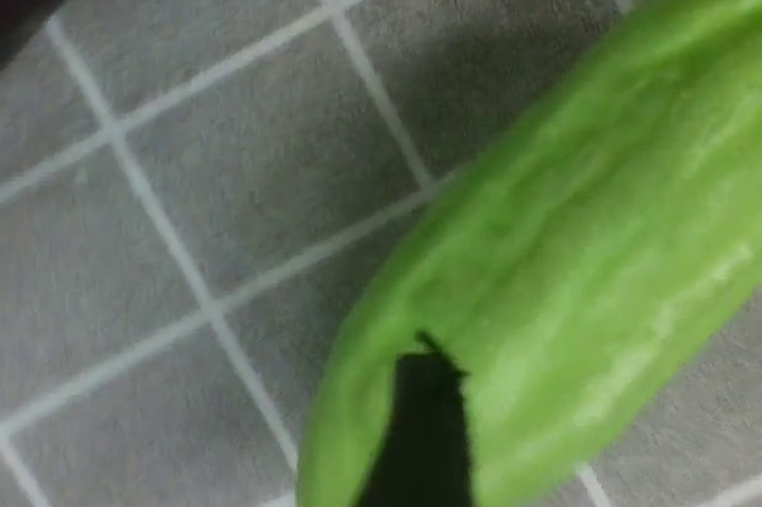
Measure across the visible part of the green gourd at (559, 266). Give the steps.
True size ~ 4.4 cm
Edge pixels: (463, 172), (673, 377)
Size in the image = sqrt((673 - 463)**2 + (377 - 172)**2) = 293 px
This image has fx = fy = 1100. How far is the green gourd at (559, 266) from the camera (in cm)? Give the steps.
Depth = focal length * true size / size in the image = 1100 * 4.4 / 293 = 16.5 cm
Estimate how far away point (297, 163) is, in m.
0.207
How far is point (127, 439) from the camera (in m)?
0.212
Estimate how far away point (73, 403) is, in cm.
21.2
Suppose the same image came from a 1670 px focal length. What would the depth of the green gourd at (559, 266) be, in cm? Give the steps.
Depth = focal length * true size / size in the image = 1670 * 4.4 / 293 = 25.1 cm
